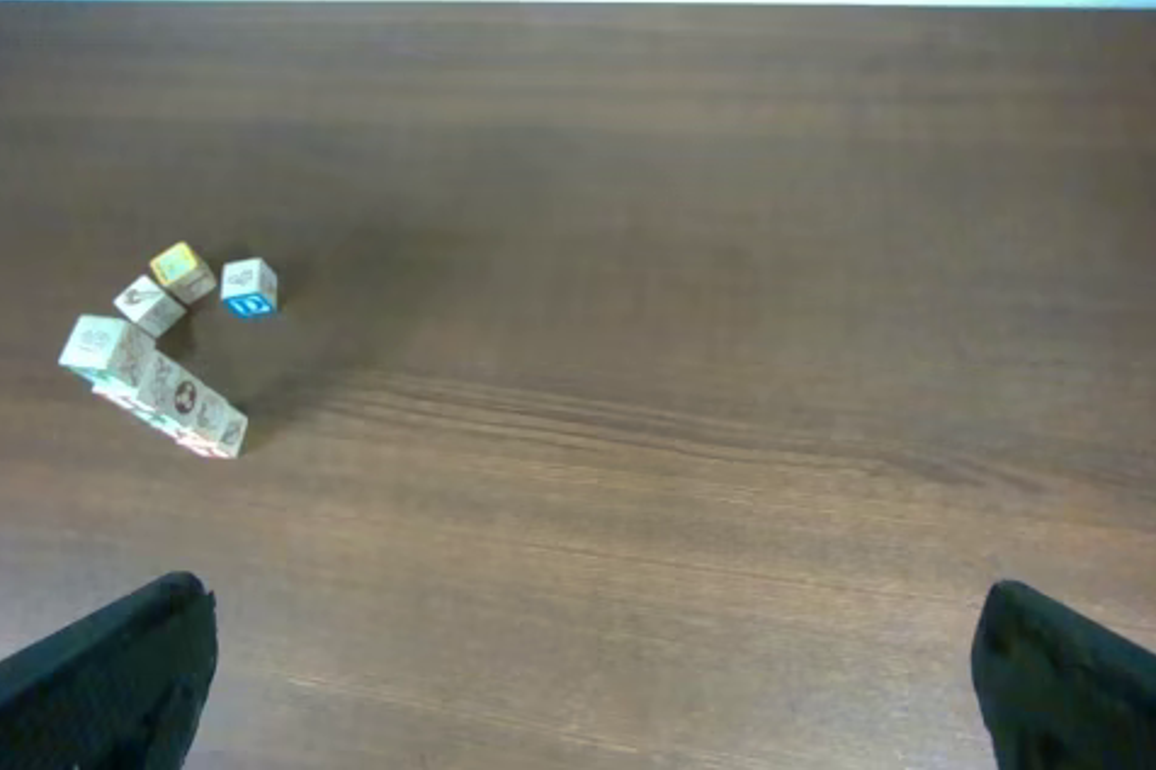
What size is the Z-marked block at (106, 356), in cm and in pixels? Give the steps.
Actual size ≈ 3.7 cm
Edges: (93, 382), (124, 321)
Size in the image = √((124 - 93)² + (382 - 321)²) = 68 px
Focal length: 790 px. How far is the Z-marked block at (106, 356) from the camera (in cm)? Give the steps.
Depth = focal length × actual size / size in the image = 790 × 3.7 / 68 = 43.0 cm
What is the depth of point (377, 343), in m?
0.584
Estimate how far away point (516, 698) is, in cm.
46.6
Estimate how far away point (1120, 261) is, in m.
0.552
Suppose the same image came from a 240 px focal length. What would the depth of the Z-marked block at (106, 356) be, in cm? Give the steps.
Depth = focal length × actual size / size in the image = 240 × 3.7 / 68 = 13.1 cm
